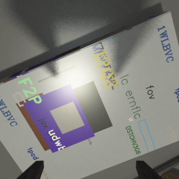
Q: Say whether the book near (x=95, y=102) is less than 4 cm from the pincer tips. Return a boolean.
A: false
